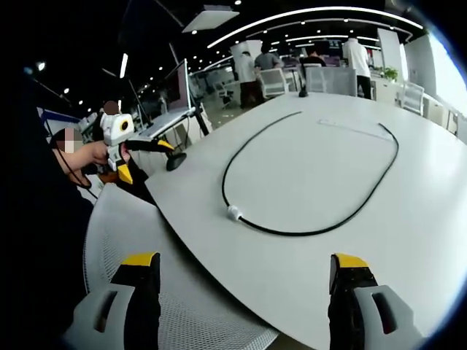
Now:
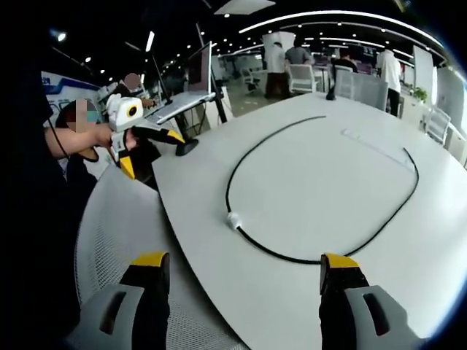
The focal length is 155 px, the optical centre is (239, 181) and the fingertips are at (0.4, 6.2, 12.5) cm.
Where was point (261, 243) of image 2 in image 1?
[264, 226]
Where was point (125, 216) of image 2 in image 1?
[128, 226]
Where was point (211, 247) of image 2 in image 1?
[216, 240]
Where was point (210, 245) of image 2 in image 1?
[215, 238]
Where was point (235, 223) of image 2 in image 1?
[236, 214]
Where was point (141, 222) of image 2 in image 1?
[144, 231]
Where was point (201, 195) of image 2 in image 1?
[198, 198]
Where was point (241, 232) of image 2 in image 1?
[243, 221]
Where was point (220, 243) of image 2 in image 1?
[223, 235]
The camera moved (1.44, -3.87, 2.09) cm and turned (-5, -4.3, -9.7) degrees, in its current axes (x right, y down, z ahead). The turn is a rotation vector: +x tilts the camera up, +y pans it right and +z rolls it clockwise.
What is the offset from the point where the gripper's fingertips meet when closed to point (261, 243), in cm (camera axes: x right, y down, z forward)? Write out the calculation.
Same point in image 1: (264, 226)
Lens distortion: too large to triangulate
Estimated depth ≈ 23.5 cm
Right of the camera ≈ 3.5 cm
Down from the camera ≈ 10.2 cm
From the fingertips = (right, down, depth) − fingertips = (3.5, 10.2, 23.5) − (0.4, 6.2, 12.5) = (3.1, 4.0, 11.0) cm
If I closed now, would that point be between the fingertips? no
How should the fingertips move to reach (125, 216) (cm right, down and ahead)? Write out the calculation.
Same point in image 1: (128, 226)
Lens distortion: too large to triangulate
Estimated depth ≈ 24.4 cm
Right of the camera ≈ -23.2 cm
Down from the camera ≈ 7.2 cm
From the fingertips = (right, down, depth) − fingertips = (-23.2, 7.2, 24.4) − (0.4, 6.2, 12.5) = (-23.6, 1.0, 11.9) cm
If I closed now, would that point be between the fingertips? no
